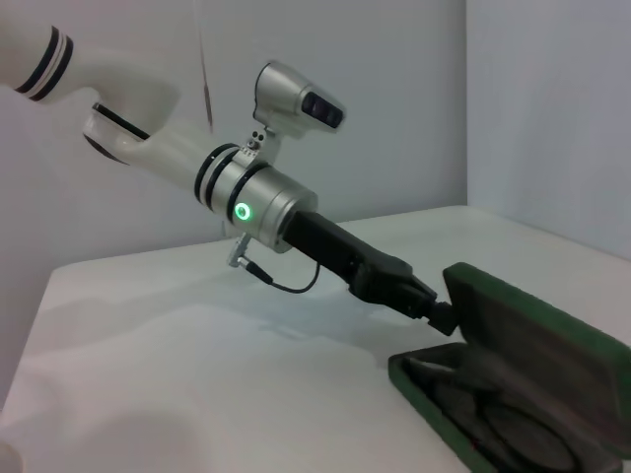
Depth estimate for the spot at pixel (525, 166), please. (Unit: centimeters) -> 75.2 cm
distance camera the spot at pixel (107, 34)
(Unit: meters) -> 0.687 m
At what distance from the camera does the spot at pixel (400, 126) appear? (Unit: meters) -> 0.850 m
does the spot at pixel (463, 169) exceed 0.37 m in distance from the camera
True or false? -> true
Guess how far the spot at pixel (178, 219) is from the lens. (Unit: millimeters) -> 782 mm
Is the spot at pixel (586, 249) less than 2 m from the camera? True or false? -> true
